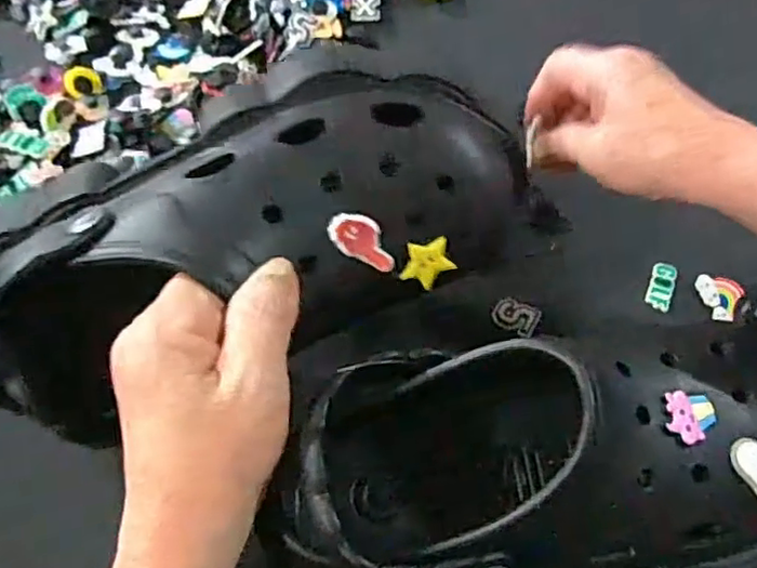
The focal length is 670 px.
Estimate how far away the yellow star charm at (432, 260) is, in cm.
30.4
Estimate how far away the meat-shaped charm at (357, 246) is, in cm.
28.9
